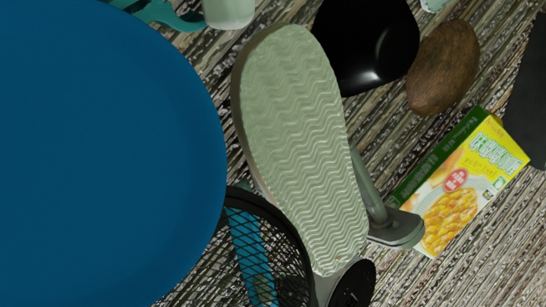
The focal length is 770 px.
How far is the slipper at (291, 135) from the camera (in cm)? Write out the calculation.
Edge pixels: (269, 27), (325, 276)
Real size parallel to the image plane: about 22.9 cm
Size in pixels = sqrt((325 - 269)^2 + (276 - 27)^2) = 255 px
Distance = focal length * real size / size in pixels = 770 * 22.9 / 255 = 69.1 cm
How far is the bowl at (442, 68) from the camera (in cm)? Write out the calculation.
Edge pixels: (464, 20), (423, 116)
Real size parallel to the image plane: about 11.1 cm
Size in pixels = sqrt((464 - 423)^2 + (116 - 20)^2) = 104 px
Distance = focal length * real size / size in pixels = 770 * 11.1 / 104 = 82.2 cm
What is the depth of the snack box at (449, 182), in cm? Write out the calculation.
Edge pixels: (516, 143), (414, 247)
Real size parallel to the image plane: about 16.5 cm
Size in pixels = sqrt((516 - 414)^2 + (247 - 143)^2) = 146 px
Distance = focal length * real size / size in pixels = 770 * 16.5 / 146 = 87.0 cm
